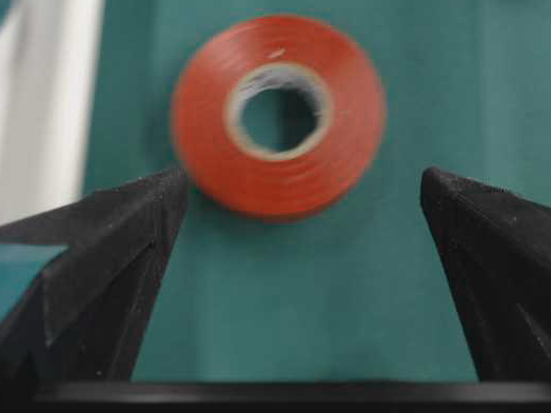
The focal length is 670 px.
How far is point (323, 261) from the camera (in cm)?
24.2
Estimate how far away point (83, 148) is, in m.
0.249
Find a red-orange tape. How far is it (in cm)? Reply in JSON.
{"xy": [354, 117], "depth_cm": 23.8}
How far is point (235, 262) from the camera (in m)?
0.240
